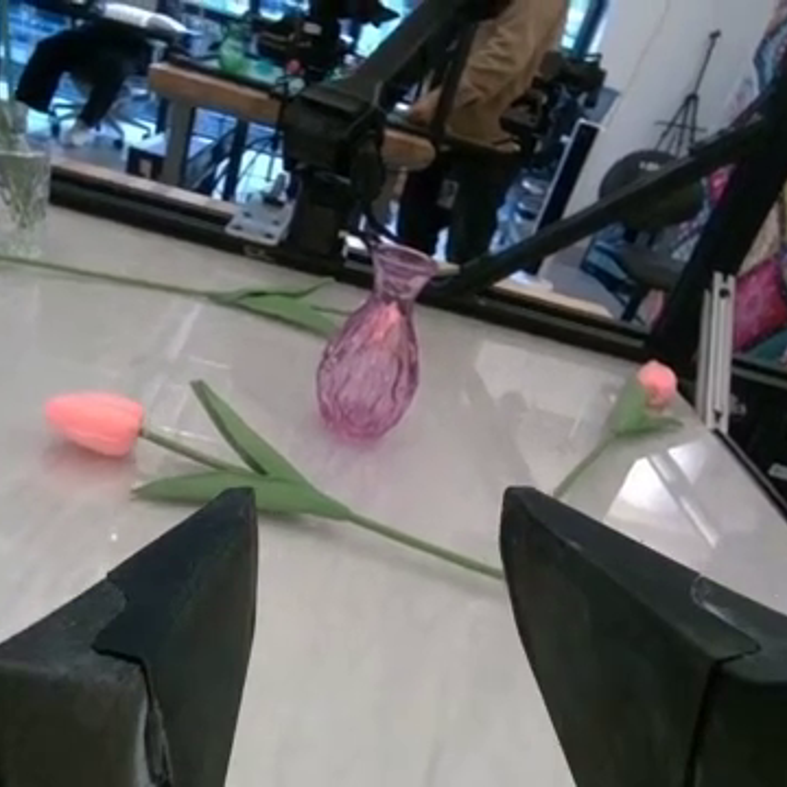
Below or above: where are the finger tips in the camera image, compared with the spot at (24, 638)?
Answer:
In the camera image, the finger tips are above the spot at (24, 638).
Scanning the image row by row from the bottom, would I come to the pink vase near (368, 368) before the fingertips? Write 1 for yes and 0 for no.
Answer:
0.
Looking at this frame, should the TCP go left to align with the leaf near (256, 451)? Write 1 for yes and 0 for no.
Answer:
1
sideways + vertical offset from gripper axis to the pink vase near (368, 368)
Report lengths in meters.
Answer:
The sideways and vertical offset from the gripper's axis to the pink vase near (368, 368) is 0.019 m to the right and 0.065 m down.
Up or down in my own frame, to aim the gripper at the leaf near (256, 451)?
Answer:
In the end effector's frame, pointing straight at the leaf near (256, 451) requires the gripper to move down.
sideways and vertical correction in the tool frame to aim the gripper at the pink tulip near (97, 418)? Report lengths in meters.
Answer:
Move the gripper 0.115 m to the left and 0.068 m down.
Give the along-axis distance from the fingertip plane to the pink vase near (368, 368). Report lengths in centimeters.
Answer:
28.9 cm forward.
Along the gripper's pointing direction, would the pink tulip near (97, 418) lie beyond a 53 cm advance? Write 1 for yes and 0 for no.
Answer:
0
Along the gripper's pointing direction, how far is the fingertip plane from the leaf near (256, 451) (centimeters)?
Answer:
I'd say 22.4 cm.
